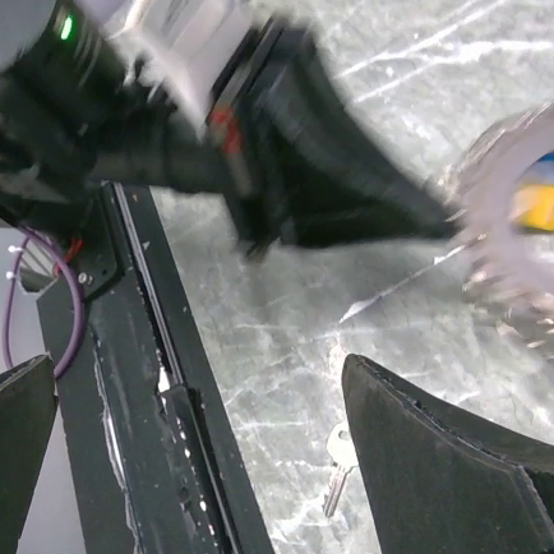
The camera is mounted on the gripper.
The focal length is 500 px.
**Question:** Is the statement 'the silver key @ (x=340, y=443) is to the right of the gripper, as the camera sees it' false or true?
**Answer:** true

**Question:** If you slide a card upward over the picture from the bottom, which of the silver key @ (x=340, y=443) or the yellow tag @ (x=546, y=207) disappears later?
**Answer:** the yellow tag

**Question:** Which should a helper touch first if told to work through the objects from right to left in this photo, the silver key @ (x=340, y=443) or the yellow tag @ (x=546, y=207)?
**Answer:** the yellow tag

